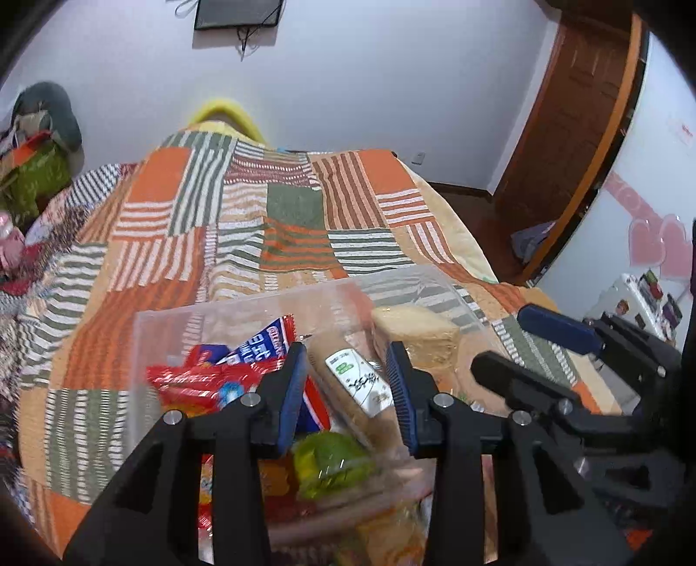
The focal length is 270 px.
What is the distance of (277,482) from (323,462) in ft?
0.129

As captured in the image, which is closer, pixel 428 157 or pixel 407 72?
pixel 407 72

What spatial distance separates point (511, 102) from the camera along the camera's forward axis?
144.1 centimetres

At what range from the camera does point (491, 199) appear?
2.057 metres

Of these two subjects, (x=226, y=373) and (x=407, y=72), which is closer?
(x=226, y=373)

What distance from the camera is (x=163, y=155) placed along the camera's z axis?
1.501ft

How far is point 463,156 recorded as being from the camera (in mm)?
1769

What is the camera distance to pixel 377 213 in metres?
0.521

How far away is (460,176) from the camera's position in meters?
1.915

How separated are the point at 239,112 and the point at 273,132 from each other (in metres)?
0.236

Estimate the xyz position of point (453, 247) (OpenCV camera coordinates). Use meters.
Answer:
(0.202, -0.067, 0.487)

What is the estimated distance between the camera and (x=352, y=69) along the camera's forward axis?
1.097m

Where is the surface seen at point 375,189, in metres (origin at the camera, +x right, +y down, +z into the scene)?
(0.057, -0.203, 0.564)

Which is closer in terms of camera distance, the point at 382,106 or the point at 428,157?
the point at 382,106

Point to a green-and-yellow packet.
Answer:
(330, 465)

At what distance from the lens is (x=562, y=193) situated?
1.366 m

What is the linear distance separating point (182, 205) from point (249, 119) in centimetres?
104.4

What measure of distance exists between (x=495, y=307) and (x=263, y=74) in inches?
55.23
